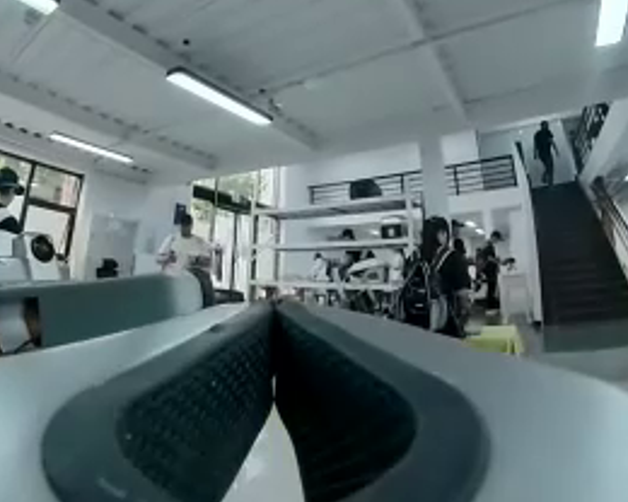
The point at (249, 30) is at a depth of 238 centimeters.
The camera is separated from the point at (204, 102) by 348 centimeters.
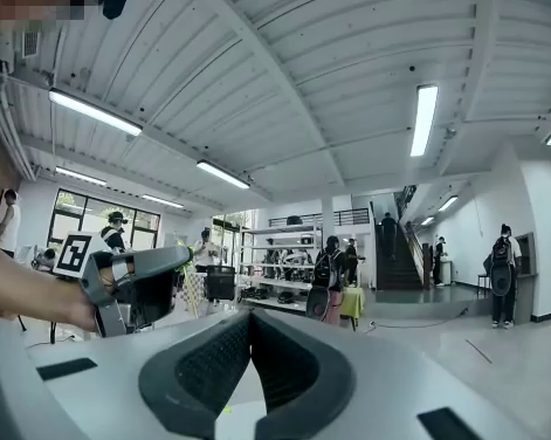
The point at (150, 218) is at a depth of 497 centimeters.
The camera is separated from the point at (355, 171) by 346 centimeters.
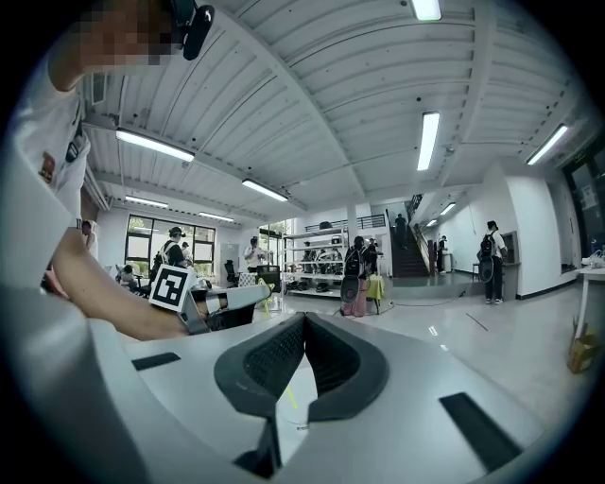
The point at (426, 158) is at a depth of 155 centimeters.
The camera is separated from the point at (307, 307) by 307 centimeters.
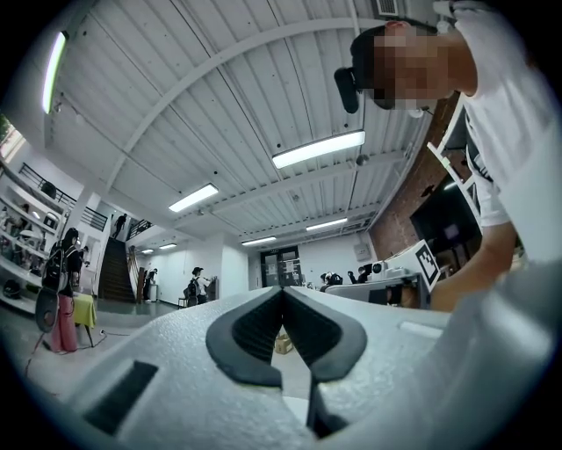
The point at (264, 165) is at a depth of 214 centimeters.
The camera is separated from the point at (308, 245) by 520 centimeters.
